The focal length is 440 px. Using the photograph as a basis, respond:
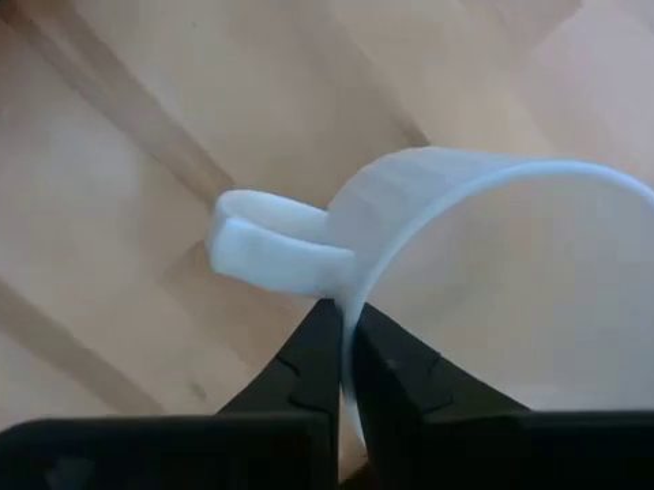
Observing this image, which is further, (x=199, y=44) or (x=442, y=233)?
(x=199, y=44)

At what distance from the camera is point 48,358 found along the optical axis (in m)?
0.194

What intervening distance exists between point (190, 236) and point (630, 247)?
0.159m

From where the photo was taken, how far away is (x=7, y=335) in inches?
7.40

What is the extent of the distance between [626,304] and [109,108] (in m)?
0.194

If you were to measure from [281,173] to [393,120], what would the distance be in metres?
0.054

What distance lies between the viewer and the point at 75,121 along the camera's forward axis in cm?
17.0

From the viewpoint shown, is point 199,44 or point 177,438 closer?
point 177,438

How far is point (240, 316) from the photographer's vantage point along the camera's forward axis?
0.206 metres

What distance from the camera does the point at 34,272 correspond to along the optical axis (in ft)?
0.600

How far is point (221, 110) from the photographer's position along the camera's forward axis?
7.09 inches

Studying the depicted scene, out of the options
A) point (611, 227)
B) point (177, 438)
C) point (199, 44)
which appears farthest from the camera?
point (199, 44)

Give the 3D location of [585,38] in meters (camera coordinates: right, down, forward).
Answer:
(0.116, -0.093, 0.202)

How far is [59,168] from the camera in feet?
0.570

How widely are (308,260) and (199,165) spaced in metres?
0.098

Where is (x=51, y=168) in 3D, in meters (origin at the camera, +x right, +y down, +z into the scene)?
(-0.111, -0.031, 0.173)

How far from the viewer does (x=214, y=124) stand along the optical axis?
7.12 inches

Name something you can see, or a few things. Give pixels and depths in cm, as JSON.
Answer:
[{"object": "handle", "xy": [266, 252], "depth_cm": 11.0}, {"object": "small white mug", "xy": [518, 274], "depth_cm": 15.1}]
